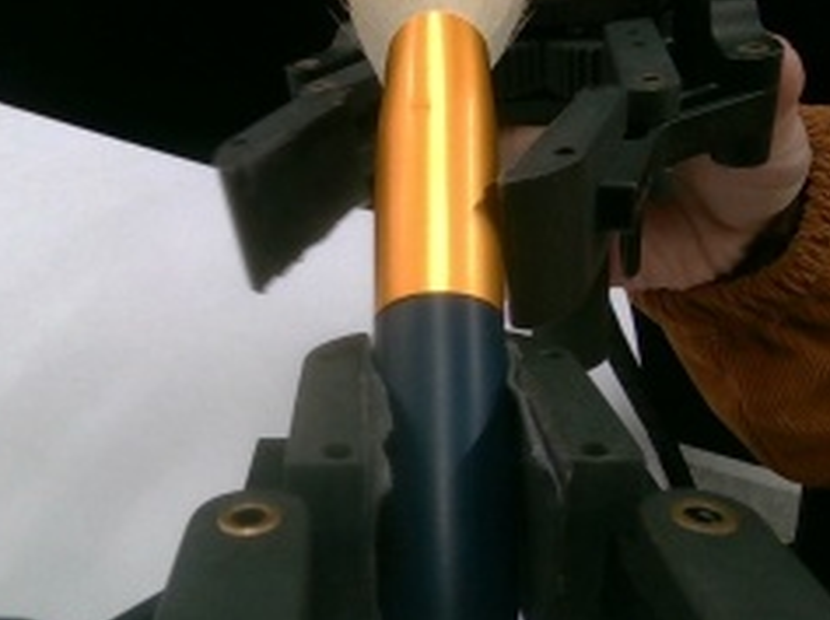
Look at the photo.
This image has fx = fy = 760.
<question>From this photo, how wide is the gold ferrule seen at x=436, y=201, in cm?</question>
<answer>about 1.4 centimeters</answer>
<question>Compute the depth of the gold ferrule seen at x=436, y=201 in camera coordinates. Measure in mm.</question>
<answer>about 89 millimeters</answer>
